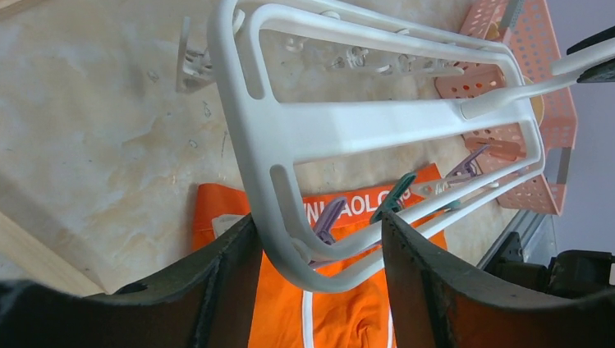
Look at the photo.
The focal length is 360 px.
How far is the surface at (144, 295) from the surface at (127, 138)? 0.166 metres
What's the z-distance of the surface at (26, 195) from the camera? 0.179 metres
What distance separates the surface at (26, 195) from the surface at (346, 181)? 0.231 metres
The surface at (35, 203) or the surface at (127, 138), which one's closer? the surface at (35, 203)
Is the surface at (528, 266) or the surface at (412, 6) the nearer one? the surface at (412, 6)
